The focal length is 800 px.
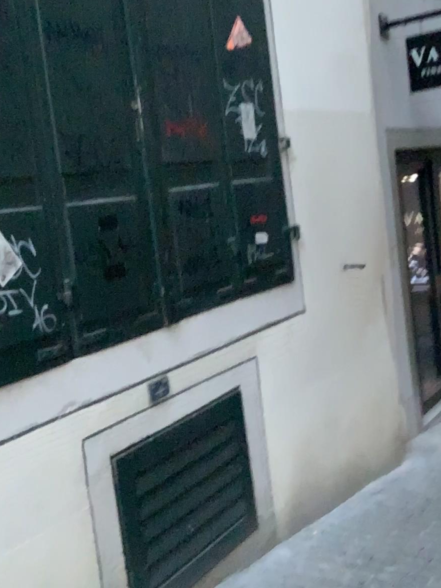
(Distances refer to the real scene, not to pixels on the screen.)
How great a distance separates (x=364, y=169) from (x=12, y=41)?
8.94 ft

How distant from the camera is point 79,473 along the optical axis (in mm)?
2610

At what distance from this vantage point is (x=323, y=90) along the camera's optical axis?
4227mm

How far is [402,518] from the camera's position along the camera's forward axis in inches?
158

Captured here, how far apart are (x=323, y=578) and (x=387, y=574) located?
10.5 inches

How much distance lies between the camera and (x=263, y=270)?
3680mm

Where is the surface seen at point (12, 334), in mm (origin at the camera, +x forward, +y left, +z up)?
(2371, 616, -119)

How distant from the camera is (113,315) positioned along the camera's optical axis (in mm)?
2778

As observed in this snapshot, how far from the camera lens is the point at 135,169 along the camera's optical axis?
2898mm

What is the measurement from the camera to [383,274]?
4.94 metres

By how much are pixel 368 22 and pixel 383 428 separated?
7.99ft

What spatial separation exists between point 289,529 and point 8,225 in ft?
7.09

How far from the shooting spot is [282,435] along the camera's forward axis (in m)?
3.77

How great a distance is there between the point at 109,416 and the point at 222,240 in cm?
100

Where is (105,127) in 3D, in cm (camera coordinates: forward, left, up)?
(275, 39, 57)

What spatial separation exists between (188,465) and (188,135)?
1.31 m

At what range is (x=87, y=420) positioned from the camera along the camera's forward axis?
265cm

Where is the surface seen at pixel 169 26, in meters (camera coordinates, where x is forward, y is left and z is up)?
(3.10, 0.20, 1.03)
